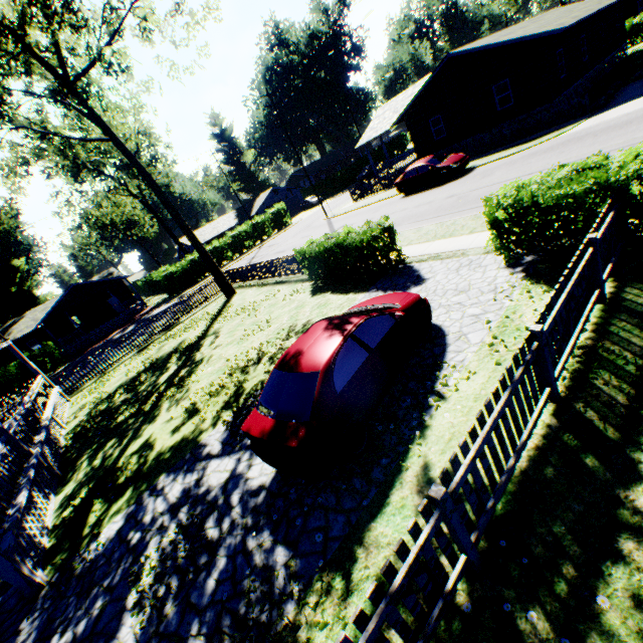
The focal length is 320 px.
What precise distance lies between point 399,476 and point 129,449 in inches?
340

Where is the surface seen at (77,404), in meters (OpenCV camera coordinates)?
(-12.93, 4.40, 17.06)

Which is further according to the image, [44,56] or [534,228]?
[44,56]

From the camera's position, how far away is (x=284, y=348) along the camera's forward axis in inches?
415

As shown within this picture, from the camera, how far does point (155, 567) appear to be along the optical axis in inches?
213

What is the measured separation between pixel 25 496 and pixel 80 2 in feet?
54.2

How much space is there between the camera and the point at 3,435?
9453 mm

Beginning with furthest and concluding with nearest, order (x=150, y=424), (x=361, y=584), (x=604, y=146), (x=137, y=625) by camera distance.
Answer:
(x=604, y=146)
(x=150, y=424)
(x=137, y=625)
(x=361, y=584)

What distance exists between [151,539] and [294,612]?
3650 mm

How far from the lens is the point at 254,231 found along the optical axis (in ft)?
142

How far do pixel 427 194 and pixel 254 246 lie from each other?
27.6 m

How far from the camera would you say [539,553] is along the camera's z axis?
326cm

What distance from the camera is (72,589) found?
5887 millimetres

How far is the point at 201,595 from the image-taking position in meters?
4.60

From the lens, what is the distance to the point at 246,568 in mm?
4621

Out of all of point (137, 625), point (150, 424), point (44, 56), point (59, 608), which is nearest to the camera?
point (137, 625)

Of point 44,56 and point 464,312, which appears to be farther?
point 44,56

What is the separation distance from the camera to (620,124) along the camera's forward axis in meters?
13.6

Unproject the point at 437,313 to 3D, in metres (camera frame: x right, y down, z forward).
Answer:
(2.86, -0.19, 7.91)

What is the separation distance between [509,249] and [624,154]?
2.57m

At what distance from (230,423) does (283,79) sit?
8115 centimetres

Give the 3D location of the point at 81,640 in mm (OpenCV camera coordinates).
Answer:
(-3651, 4860, 4898)

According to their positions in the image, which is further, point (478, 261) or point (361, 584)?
point (478, 261)
